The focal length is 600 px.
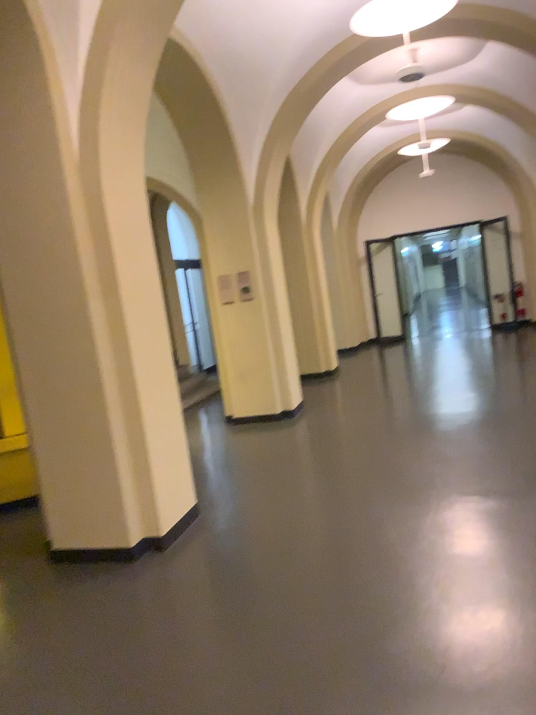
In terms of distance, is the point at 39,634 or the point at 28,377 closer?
the point at 39,634

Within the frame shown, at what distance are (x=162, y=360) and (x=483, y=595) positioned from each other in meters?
2.16

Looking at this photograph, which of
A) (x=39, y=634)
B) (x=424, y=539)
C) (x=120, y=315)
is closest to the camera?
(x=39, y=634)

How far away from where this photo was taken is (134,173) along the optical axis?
3633mm

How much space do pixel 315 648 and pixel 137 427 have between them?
167 centimetres

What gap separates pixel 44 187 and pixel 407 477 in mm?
2979

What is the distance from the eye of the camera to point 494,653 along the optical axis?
2205 millimetres

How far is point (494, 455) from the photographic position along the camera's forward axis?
14.3 ft

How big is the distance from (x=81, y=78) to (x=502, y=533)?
11.0 ft

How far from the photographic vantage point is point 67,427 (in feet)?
11.6

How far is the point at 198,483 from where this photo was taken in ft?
14.9

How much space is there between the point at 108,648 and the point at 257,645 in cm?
67

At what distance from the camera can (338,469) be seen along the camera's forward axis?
179 inches

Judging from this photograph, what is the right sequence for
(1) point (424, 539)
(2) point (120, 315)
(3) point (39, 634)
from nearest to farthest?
(3) point (39, 634)
(1) point (424, 539)
(2) point (120, 315)

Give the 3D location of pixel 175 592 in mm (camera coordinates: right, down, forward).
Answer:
(-457, 1219, 2998)

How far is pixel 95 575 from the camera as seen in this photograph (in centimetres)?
333

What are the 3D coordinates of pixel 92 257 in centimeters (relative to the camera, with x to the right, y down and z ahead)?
(-100, -53, 340)

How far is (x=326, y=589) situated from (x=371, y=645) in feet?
1.61

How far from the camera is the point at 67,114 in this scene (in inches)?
131

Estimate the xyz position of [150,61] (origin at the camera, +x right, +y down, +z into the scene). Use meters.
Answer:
(-0.67, -1.67, 3.45)

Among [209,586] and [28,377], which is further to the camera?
[28,377]

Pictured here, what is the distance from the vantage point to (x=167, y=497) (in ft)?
12.2
